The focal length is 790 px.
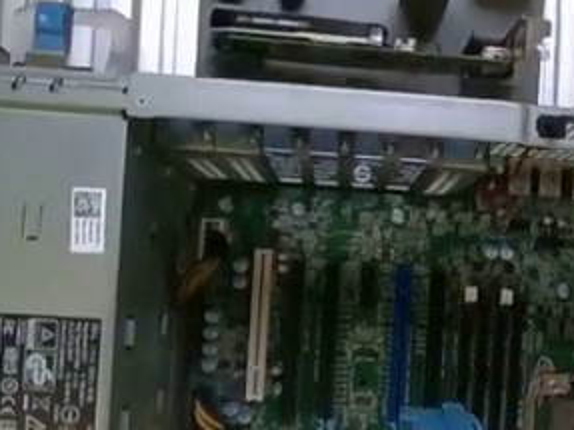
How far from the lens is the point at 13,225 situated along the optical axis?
32.5 centimetres

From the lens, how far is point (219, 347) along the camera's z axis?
0.459m

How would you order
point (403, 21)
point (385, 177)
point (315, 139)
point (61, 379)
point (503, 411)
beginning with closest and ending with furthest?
point (61, 379)
point (315, 139)
point (385, 177)
point (503, 411)
point (403, 21)

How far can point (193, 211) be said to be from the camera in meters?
0.455

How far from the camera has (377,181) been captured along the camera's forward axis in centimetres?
43.2

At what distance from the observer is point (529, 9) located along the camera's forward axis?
482mm

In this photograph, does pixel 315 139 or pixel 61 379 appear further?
pixel 315 139

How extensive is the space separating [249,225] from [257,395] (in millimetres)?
98

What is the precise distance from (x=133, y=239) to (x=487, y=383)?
8.99 inches

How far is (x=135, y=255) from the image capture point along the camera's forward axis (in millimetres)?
344

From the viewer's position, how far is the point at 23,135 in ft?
1.073

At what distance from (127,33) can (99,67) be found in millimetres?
21

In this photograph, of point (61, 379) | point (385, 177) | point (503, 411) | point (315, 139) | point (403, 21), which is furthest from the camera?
point (403, 21)

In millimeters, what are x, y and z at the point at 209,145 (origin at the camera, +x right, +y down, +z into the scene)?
(-33, -30, 359)

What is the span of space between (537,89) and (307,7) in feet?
0.487

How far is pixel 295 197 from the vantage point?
46.8 cm

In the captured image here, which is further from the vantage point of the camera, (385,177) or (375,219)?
(375,219)

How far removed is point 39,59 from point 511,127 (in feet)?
0.623

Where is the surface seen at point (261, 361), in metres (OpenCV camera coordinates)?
(-0.014, 0.083, 0.447)

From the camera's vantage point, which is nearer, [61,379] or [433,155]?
[61,379]

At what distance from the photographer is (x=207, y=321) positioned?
45.9cm

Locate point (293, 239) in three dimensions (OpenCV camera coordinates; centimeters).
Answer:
(0.4, 1.5, 46.6)

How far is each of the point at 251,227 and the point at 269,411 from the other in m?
0.107
